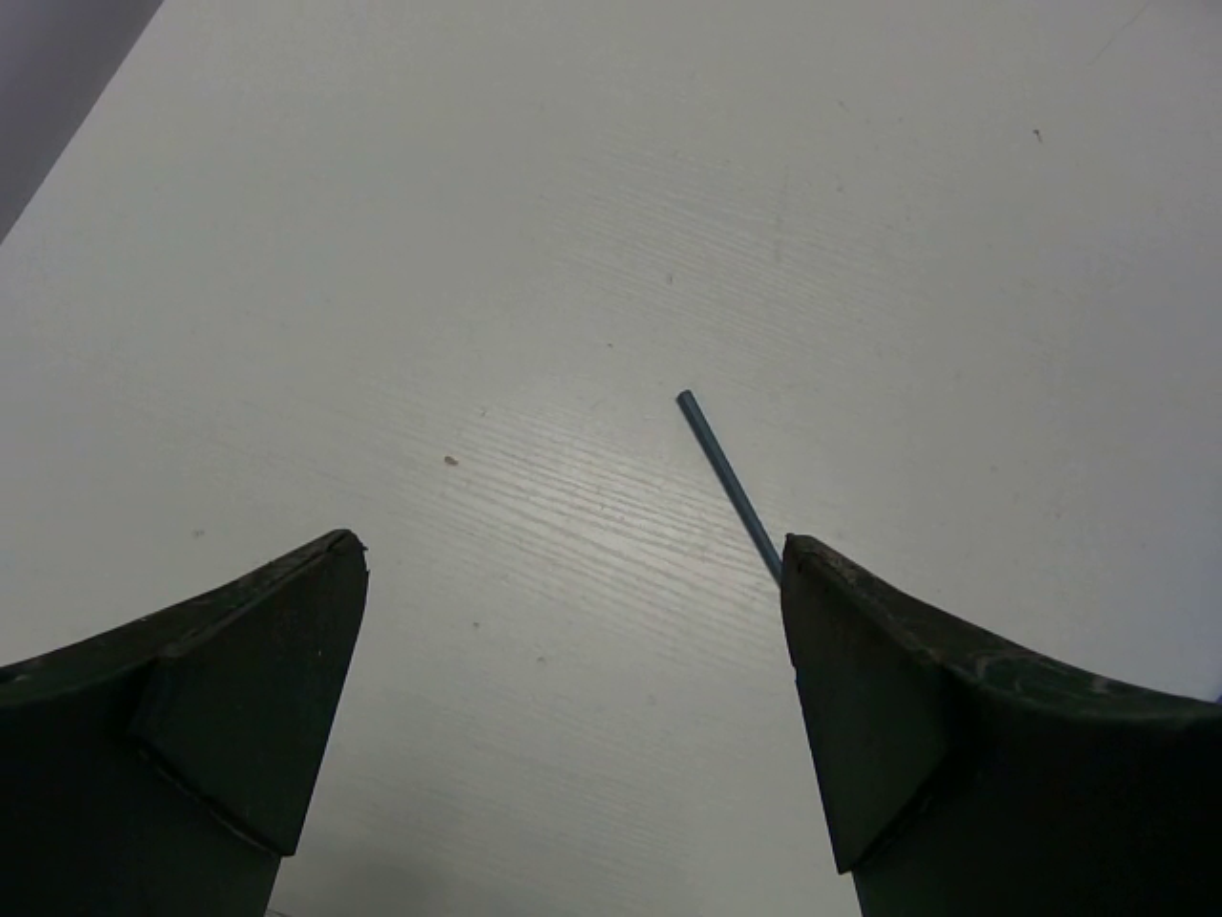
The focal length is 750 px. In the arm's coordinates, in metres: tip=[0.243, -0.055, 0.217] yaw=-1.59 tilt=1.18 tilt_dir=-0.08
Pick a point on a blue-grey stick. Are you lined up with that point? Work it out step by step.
Blue-grey stick: pixel (684, 400)
Going straight down, the gripper lands at: (522, 631)
Error right in the picture ≈ 0.079 m
Error up in the picture ≈ 0.118 m
Picture right, in the arm's axes = (cos(yaw), sin(yaw)) = (cos(-1.59), sin(-1.59)) = (-0.019, -1.000)
Picture up, in the arm's axes = (-sin(yaw), cos(yaw)) = (1.000, -0.019)
Move = error right × picture right + error up × picture up = 0.079 × (-0.019, -1.000) + 0.118 × (1.000, -0.019) = (0.116, -0.081) m
New position = tip + move = (0.243, -0.055) + (0.116, -0.081) = (0.359, -0.136) m
Length of the move = √(0.116² + (-0.081)²) = 0.141 m
Lined up (within 0.02 m)? 0.141 ≥ 0.02, so no
